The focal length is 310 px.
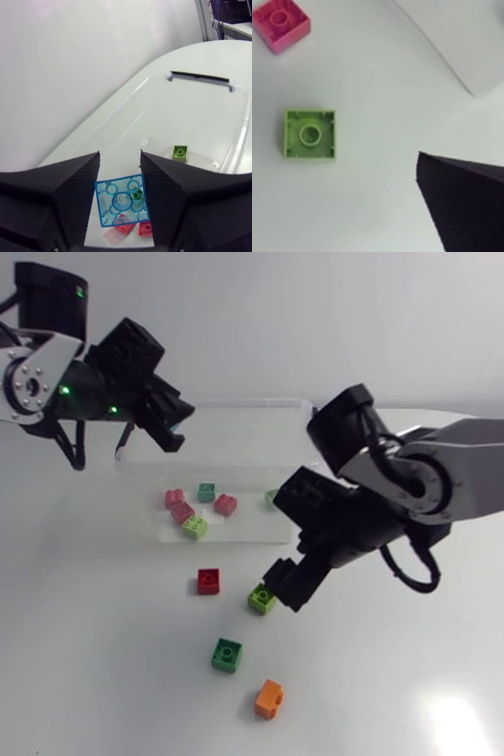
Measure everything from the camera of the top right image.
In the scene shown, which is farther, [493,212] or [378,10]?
[378,10]

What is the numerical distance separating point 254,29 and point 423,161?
6.90 inches

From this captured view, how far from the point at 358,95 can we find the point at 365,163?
4.8 centimetres

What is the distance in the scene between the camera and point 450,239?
89 mm

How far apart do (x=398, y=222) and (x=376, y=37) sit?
0.446 feet

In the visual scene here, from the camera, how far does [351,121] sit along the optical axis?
0.708ft

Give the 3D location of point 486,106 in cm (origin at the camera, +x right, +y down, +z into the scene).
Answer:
(8.7, -1.3, 23.8)

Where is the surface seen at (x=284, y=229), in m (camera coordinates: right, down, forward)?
(-0.059, 0.070, 0.193)

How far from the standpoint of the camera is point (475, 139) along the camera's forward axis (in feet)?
0.757

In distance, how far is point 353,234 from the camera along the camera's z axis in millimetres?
201

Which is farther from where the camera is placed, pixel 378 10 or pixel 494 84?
pixel 378 10

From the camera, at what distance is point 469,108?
0.235 metres

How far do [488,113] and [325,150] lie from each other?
13.0 cm

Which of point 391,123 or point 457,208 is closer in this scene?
point 457,208

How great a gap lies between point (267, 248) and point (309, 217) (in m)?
0.036

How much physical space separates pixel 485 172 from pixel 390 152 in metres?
0.142

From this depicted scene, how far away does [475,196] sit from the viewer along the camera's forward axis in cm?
7.7

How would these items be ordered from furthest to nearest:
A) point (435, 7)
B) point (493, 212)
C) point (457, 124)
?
point (457, 124) > point (435, 7) > point (493, 212)

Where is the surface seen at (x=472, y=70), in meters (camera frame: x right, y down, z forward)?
(0.069, -0.037, 0.216)

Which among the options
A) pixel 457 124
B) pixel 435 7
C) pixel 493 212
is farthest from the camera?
pixel 457 124

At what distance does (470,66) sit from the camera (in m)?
0.215

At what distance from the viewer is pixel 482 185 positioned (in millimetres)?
74

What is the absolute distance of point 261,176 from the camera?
0.197 meters
